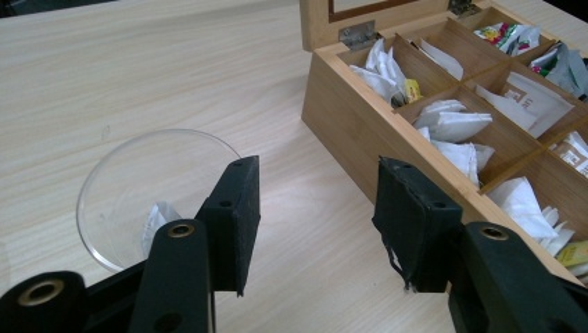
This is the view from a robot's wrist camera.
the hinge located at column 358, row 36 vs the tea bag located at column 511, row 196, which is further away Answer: Looks like the hinge.
